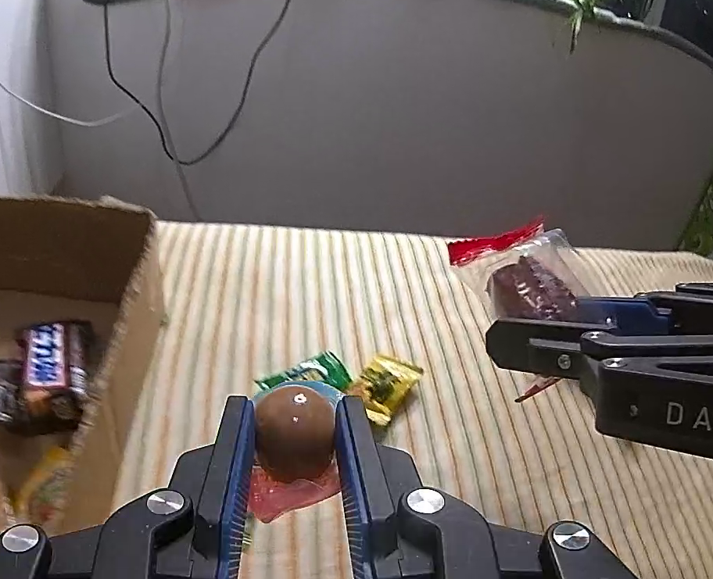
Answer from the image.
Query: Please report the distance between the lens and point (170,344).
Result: 234 mm.
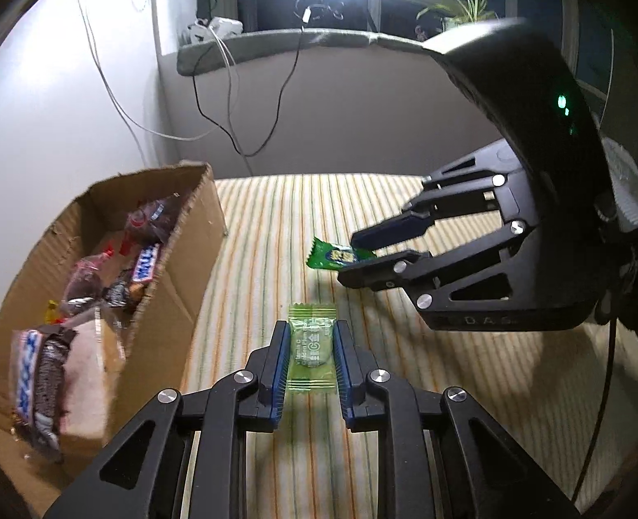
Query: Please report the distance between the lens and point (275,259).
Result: 191 mm.
